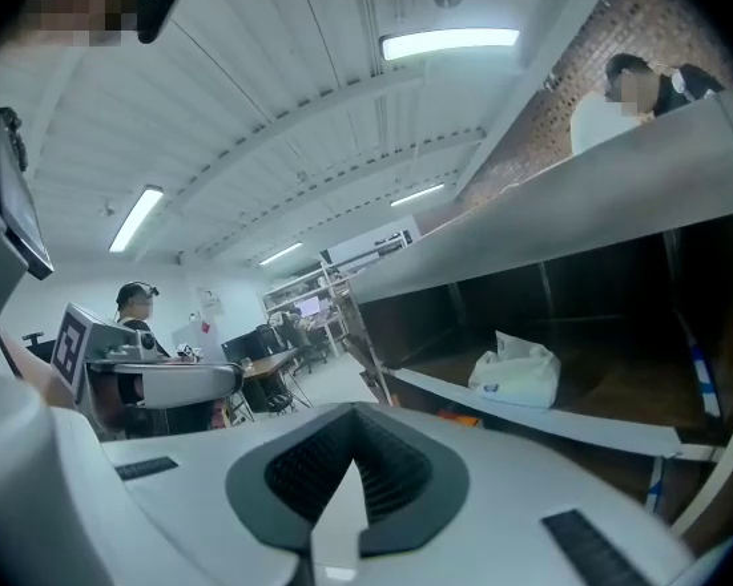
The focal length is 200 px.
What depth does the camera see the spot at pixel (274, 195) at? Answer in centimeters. Around 269.1cm.
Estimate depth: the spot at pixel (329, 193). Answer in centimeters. Around 297.6cm.
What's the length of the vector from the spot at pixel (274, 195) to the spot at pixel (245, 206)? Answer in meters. Around 0.469m.
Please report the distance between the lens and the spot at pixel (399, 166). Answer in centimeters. Around 294.6cm.
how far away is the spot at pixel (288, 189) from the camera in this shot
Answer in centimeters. Around 268.5cm.
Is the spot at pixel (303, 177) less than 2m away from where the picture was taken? Nope.
